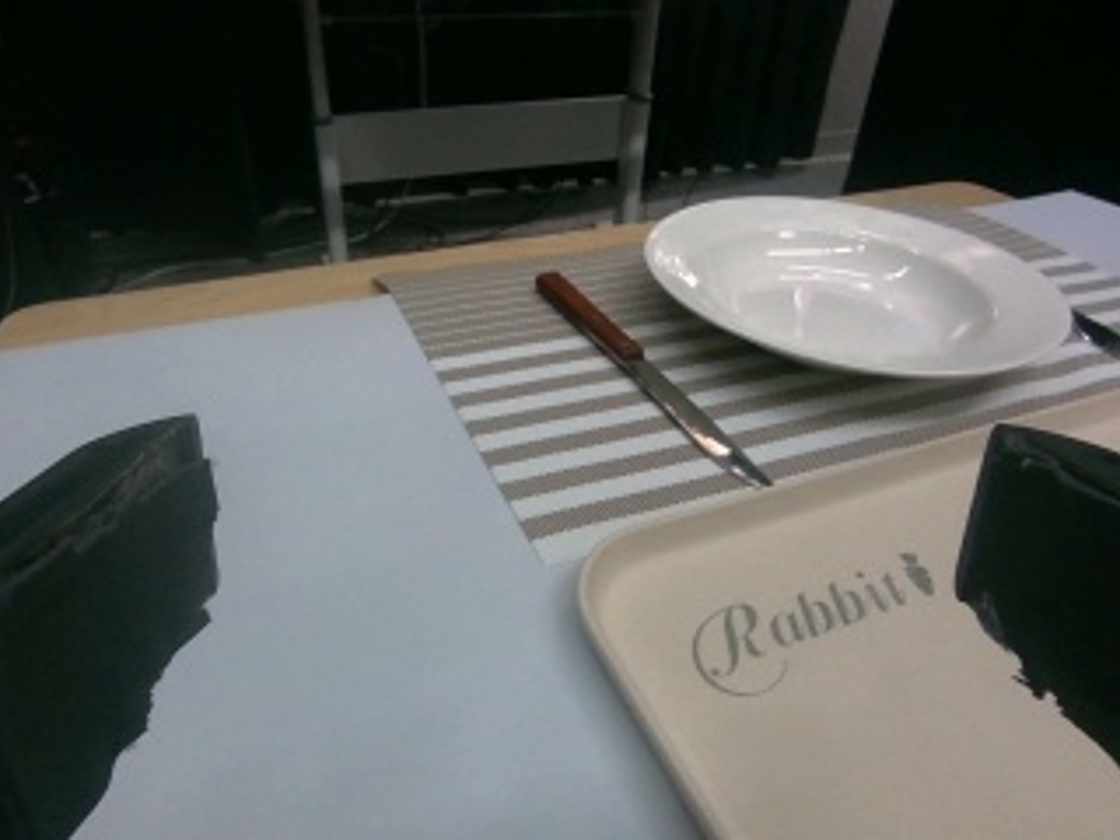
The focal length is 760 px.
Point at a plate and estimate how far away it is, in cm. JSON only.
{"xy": [855, 288], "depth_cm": 44.7}
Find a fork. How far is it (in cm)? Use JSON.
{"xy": [1100, 334], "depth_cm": 42.3}
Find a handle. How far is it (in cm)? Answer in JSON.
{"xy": [561, 295], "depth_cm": 42.7}
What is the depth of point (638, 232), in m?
0.584
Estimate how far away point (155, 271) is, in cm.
188.6
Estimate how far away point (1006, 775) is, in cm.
20.9
